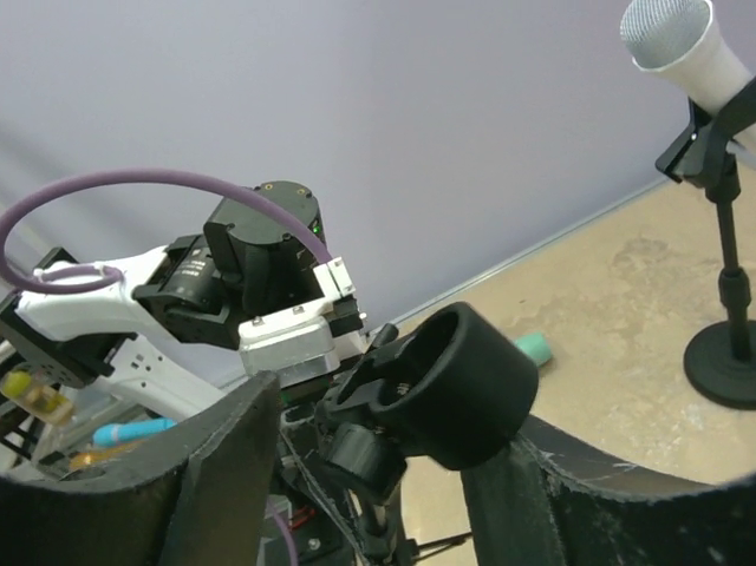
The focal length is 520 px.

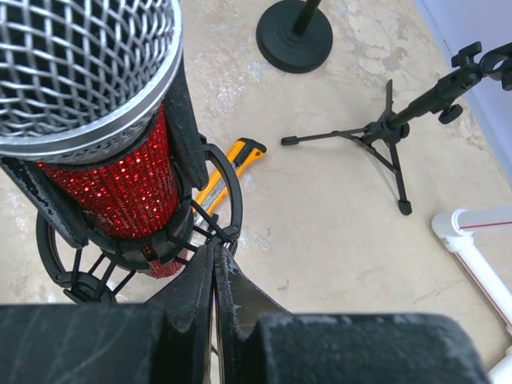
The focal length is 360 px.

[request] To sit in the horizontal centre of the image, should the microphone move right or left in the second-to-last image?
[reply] left
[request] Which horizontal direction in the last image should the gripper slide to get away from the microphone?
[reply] right
